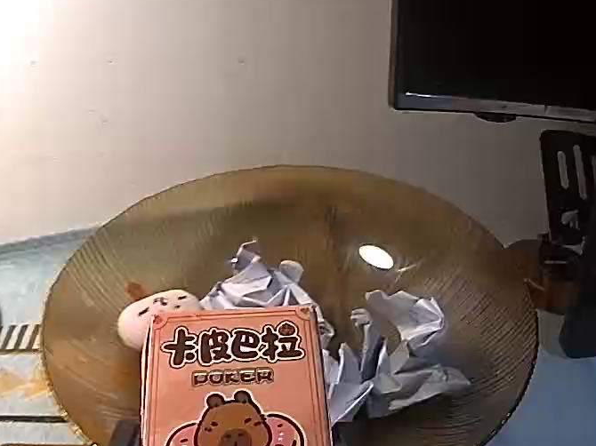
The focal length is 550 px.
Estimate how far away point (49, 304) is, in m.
0.29
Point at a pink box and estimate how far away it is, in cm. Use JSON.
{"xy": [236, 438], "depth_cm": 11.1}
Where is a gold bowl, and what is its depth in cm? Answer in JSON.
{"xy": [315, 218], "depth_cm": 40.4}
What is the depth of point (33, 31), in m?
0.33
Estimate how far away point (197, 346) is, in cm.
12.5
